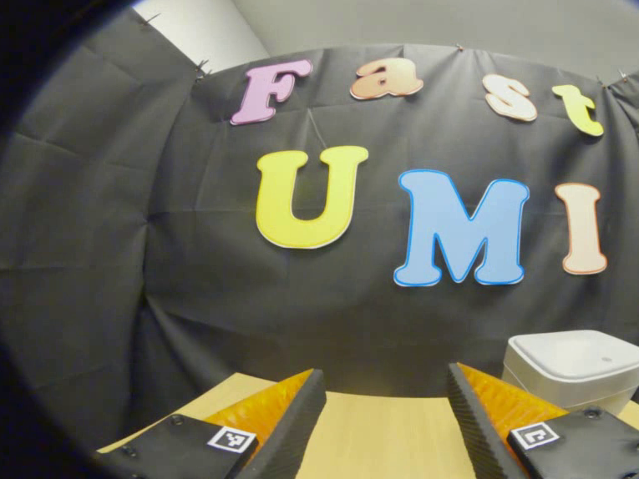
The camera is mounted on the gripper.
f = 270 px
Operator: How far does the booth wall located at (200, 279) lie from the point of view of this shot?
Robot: 83.5 cm
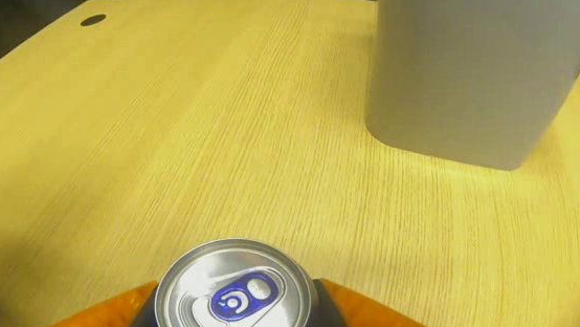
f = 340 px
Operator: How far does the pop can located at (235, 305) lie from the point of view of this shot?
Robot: 12.2 cm
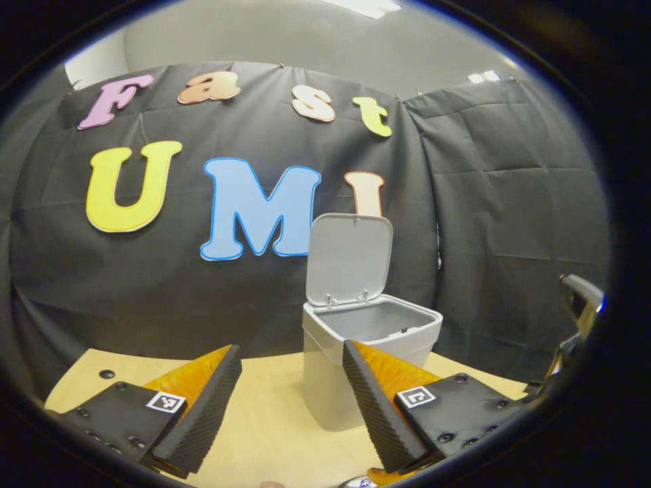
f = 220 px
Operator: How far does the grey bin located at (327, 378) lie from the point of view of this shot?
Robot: 33.6 cm
